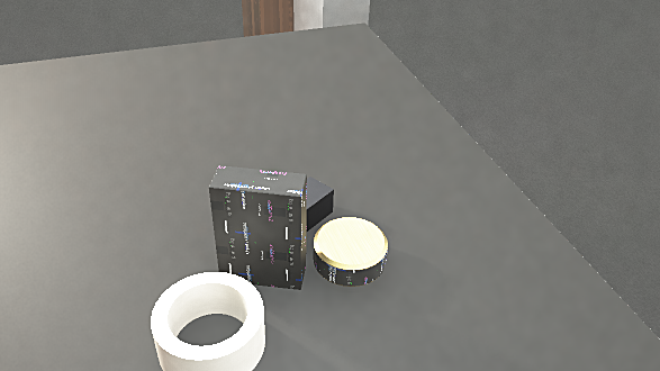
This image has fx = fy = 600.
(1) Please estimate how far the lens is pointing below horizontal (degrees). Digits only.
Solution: 39
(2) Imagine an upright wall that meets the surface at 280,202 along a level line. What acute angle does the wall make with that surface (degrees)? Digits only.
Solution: 0
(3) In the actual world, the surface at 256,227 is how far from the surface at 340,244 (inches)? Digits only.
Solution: 4.3
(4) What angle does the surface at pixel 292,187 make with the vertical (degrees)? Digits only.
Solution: 90
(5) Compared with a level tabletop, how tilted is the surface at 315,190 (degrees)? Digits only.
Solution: 0
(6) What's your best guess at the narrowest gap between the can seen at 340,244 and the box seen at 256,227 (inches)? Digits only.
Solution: 0.4
